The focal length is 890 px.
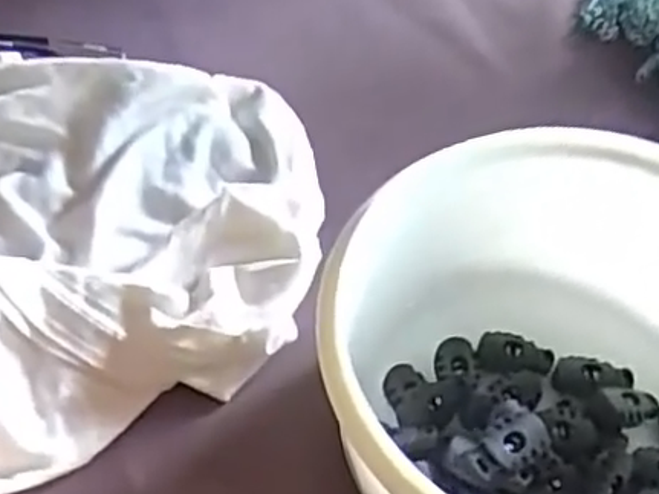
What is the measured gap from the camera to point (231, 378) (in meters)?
0.34

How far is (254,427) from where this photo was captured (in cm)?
33.3

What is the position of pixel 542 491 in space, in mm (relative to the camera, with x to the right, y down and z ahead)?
(73, 85, 305)

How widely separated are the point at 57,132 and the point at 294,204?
0.10 m

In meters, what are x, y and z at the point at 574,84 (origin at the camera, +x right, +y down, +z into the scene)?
(0.119, -0.078, 0.458)

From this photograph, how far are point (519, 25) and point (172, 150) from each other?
20.6 cm

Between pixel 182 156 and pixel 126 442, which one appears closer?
pixel 126 442

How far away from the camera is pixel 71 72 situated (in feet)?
1.26

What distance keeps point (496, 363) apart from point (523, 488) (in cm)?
5.7

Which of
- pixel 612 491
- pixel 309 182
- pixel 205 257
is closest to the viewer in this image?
pixel 612 491

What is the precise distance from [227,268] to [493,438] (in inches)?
4.68

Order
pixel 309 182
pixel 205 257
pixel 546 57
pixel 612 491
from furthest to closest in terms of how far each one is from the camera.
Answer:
1. pixel 546 57
2. pixel 309 182
3. pixel 205 257
4. pixel 612 491

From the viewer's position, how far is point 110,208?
1.172ft

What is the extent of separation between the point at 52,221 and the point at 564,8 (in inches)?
11.14

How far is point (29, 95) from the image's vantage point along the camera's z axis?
37.9 centimetres

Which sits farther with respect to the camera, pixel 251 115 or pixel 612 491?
pixel 251 115

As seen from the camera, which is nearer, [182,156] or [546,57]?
[182,156]

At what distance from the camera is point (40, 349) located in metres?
0.32

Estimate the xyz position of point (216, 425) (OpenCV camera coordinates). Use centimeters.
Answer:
(-4.3, 6.8, 33.2)

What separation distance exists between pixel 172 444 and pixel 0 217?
0.11 meters

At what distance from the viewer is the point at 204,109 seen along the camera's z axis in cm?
38.7

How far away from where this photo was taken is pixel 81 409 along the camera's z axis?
1.048ft

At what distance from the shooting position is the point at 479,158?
0.33 meters
